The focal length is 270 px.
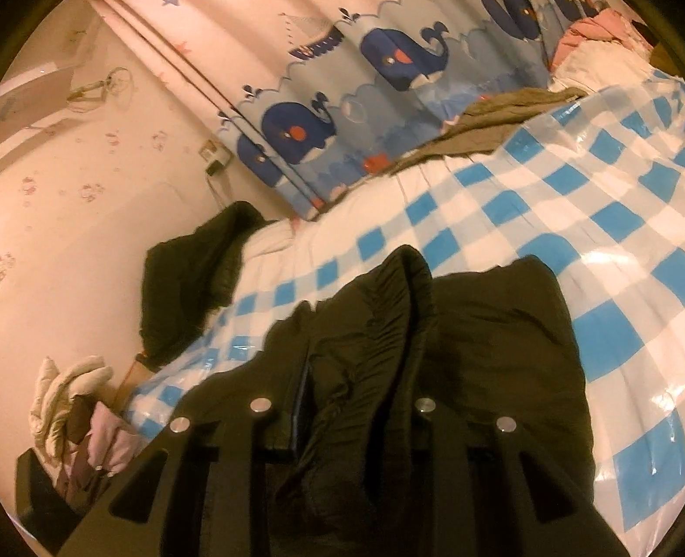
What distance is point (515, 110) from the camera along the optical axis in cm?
35.6

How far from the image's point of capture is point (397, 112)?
649 mm

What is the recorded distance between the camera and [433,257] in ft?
1.133

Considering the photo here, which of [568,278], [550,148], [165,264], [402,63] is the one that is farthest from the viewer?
[165,264]

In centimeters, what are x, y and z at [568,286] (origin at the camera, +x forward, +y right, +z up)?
(17.2, 19.7, -0.4)

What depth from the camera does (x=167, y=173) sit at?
0.984m

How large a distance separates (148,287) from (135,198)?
475 mm

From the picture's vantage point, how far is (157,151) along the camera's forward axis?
3.107 feet

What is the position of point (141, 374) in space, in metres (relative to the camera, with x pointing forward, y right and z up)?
(0.585, -0.593, -0.275)

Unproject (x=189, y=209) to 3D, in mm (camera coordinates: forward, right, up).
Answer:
(1050, -693, 320)

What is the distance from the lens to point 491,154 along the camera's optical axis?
1.238 ft

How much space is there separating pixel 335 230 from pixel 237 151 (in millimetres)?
464

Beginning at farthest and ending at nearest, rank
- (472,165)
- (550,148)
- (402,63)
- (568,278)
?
(402,63)
(472,165)
(550,148)
(568,278)

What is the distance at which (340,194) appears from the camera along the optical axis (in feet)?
2.677

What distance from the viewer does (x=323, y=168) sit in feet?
2.574

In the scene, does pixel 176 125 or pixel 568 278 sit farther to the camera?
pixel 176 125

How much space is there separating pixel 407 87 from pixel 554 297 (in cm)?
65.5

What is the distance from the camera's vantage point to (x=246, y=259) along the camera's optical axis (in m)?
0.716

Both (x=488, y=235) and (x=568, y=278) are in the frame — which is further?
(x=488, y=235)

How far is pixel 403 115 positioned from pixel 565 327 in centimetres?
71.6

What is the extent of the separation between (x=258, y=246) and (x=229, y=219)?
14.5cm

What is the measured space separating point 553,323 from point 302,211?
0.781 metres

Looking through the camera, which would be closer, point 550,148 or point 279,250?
point 550,148
